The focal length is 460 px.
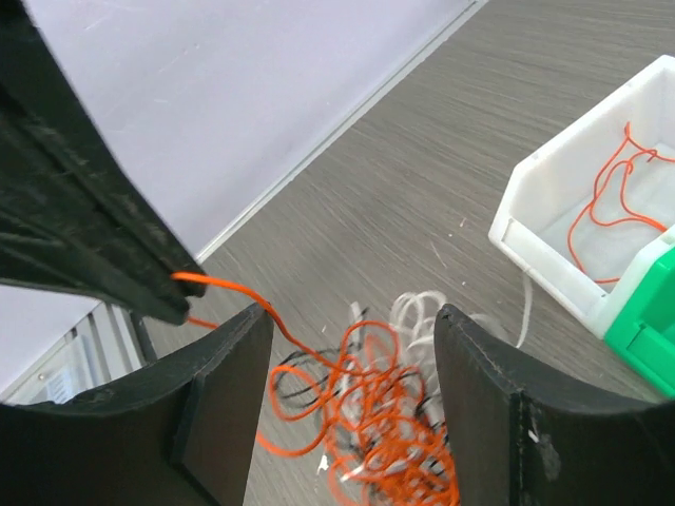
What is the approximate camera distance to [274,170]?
0.69 m

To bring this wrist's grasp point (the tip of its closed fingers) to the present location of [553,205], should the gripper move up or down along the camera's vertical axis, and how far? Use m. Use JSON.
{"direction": "up", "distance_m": 0.059}

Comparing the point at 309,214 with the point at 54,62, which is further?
the point at 309,214

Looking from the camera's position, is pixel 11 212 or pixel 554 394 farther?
pixel 11 212

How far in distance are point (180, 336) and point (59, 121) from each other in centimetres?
45.7

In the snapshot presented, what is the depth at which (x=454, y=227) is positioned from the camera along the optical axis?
432mm

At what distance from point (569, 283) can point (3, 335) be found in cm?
66.2

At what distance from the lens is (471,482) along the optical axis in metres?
0.10

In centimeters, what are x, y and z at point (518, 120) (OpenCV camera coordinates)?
(19.0, -13.9, 46.9)

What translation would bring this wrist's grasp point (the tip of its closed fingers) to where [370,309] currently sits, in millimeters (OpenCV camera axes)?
(27, 33, 276)

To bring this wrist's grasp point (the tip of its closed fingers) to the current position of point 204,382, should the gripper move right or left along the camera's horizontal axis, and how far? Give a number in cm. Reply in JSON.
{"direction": "left", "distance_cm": 2.9}

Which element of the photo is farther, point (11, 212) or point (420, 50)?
point (420, 50)

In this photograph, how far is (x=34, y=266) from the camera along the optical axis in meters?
0.13

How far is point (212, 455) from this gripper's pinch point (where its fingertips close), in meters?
0.07

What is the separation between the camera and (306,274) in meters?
0.49

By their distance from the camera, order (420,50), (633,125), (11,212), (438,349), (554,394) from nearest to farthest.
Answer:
(554,394)
(11,212)
(438,349)
(633,125)
(420,50)

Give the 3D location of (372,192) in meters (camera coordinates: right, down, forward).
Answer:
(0.040, -0.068, 0.513)

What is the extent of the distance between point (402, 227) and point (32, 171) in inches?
15.11

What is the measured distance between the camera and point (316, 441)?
0.37 m

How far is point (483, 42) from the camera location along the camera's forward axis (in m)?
0.57

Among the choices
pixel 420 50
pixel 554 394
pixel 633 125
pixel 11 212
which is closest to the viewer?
pixel 554 394

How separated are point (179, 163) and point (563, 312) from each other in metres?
0.50

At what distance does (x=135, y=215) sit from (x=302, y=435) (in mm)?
312

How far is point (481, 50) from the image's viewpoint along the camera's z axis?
0.56m

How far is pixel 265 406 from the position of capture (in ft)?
1.38

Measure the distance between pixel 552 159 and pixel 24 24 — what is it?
323 mm

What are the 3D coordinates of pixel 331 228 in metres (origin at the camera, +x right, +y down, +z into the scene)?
(-0.006, -0.027, 0.512)
